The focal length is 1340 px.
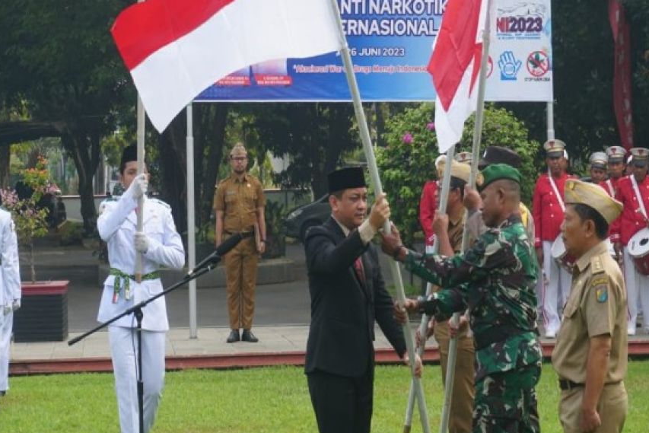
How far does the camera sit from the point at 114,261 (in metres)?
9.37

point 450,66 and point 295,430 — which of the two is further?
point 295,430

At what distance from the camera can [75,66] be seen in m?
30.1

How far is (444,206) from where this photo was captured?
7.43 metres

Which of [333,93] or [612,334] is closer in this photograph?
[612,334]

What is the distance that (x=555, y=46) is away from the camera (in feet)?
77.1

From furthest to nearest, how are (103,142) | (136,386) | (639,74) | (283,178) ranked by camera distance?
1. (103,142)
2. (283,178)
3. (639,74)
4. (136,386)

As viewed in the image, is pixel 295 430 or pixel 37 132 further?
pixel 37 132

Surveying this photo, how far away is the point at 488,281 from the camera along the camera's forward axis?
22.9 ft

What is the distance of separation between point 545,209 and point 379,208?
8.98 m

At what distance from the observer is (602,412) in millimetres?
6599

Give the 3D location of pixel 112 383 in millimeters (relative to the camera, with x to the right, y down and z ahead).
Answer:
(-2096, 1645, 13211)

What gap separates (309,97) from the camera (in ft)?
52.0

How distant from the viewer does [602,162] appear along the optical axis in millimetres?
15719

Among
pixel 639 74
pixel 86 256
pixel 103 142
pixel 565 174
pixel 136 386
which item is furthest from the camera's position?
pixel 103 142

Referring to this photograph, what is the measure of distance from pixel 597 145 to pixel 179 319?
31.8ft

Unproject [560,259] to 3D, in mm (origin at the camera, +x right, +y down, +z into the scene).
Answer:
(2669, 481, 15233)

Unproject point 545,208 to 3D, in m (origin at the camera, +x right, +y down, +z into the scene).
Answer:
(2.51, -0.09, 15.31)

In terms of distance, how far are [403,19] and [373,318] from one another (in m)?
8.78

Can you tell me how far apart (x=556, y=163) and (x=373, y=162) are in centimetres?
864

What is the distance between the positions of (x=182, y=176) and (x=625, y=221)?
15.5 meters

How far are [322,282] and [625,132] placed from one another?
15445 millimetres

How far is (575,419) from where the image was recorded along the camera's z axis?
661cm
